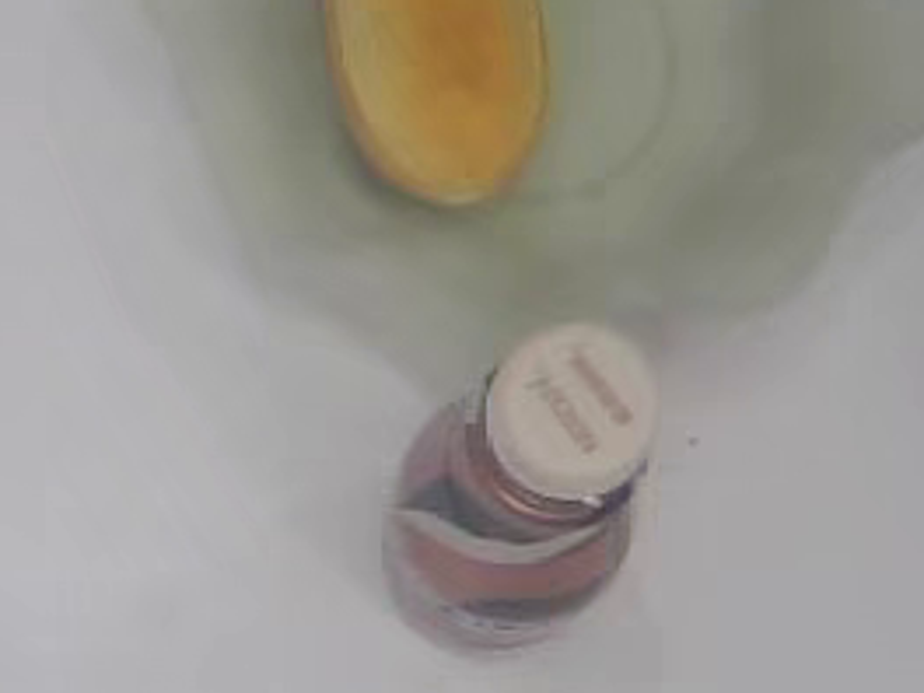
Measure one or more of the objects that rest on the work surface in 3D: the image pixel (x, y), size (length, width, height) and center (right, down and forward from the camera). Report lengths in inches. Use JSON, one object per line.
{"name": "plastic bottle", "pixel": [512, 509], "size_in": [1.8, 1.8, 6.5], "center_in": [0.3, 1.8, 15.8]}

